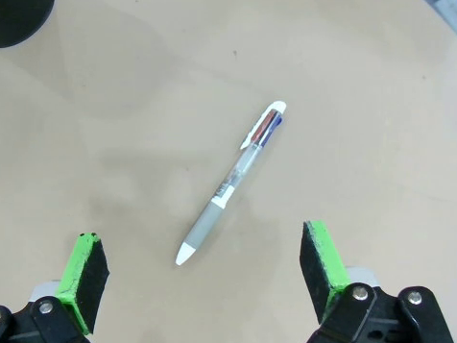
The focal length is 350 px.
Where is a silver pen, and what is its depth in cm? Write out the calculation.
Pixel: (270, 119)
Endpoints: (177, 264), (281, 101)
Apparent size = sqrt((281 - 177)^2 + (264 - 101)^2) = 193 px
True size ≈ 14.2 cm
Depth = focal length * true size / apparent size = 350 * 14.2 / 193 = 25.8 cm
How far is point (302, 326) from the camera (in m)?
0.249
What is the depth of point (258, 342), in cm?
24.3
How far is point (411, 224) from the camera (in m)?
0.271
